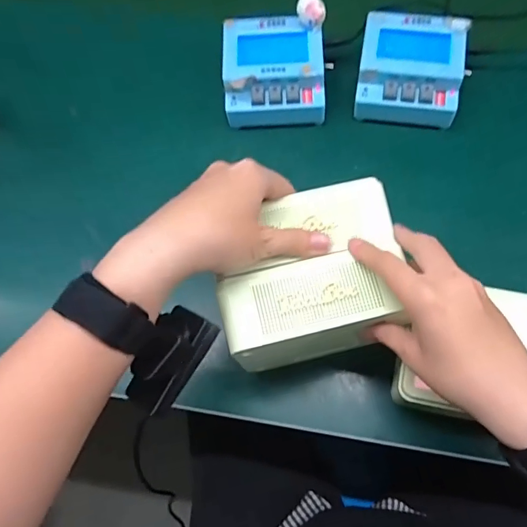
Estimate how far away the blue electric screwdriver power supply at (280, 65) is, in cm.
46.3
